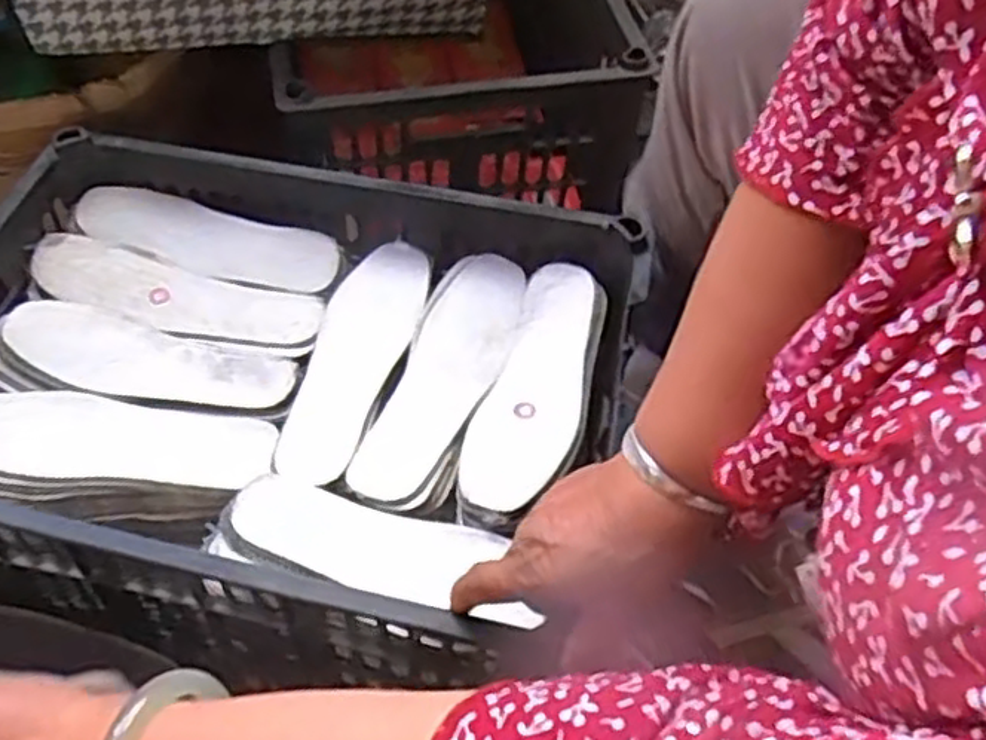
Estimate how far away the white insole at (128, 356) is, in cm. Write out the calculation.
Endpoints: (0, 337), (297, 376)
True size ≈ 22.5 cm
Size in the image = √((297 - 0)² + (376 - 337)²) = 300 px
Focal length ≈ 910 px
Depth = focal length · true size / size in the image = 910 · 22.5 / 300 = 68.2 cm
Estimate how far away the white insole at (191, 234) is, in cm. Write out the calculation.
Endpoints: (74, 206), (338, 273)
True size ≈ 22.3 cm
Size in the image = √((338 - 74)² + (273 - 206)²) = 272 px
Depth = focal length · true size / size in the image = 910 · 22.3 / 272 = 74.6 cm
